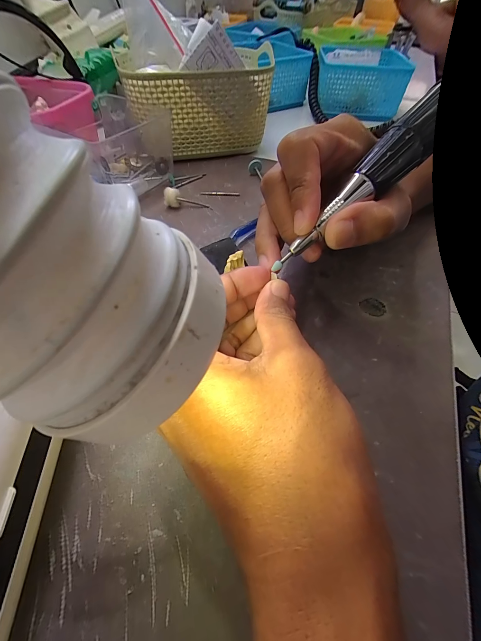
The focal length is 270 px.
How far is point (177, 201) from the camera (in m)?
0.262
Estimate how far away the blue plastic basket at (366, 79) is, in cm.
42.8
